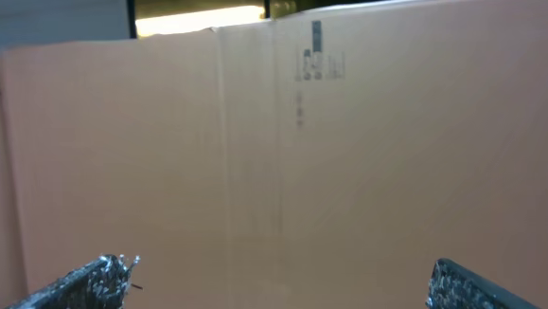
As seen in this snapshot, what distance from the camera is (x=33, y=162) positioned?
90.9 cm

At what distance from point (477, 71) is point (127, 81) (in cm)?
80.9

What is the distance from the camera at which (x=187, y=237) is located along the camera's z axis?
0.81m

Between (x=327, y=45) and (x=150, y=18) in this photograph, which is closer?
(x=327, y=45)

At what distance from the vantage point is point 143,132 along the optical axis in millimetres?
807

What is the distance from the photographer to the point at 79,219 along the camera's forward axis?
89.1cm

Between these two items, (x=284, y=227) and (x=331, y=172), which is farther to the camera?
(x=284, y=227)

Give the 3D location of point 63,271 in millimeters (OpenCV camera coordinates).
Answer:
(-632, 352, 928)

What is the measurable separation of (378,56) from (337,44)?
9.0 cm

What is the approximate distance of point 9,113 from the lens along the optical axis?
91.2 cm

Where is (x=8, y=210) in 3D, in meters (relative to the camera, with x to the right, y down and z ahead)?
(-0.835, 0.177, 0.976)

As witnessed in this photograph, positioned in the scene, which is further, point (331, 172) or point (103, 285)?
point (331, 172)

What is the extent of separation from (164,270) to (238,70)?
0.57 meters

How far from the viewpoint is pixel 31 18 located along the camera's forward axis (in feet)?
9.71

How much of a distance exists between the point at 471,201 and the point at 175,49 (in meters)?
0.76

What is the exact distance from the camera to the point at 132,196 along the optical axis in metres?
0.84

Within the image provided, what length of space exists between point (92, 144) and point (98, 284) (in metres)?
0.90

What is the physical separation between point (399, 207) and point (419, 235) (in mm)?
76

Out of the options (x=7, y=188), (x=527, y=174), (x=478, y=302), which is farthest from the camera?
(x=7, y=188)

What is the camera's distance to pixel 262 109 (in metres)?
0.72

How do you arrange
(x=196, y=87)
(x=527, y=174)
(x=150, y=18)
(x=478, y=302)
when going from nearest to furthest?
(x=478, y=302)
(x=527, y=174)
(x=196, y=87)
(x=150, y=18)

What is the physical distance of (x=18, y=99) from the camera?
89.8 cm

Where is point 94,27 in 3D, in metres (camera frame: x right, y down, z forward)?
(-1.619, -1.147, 2.807)
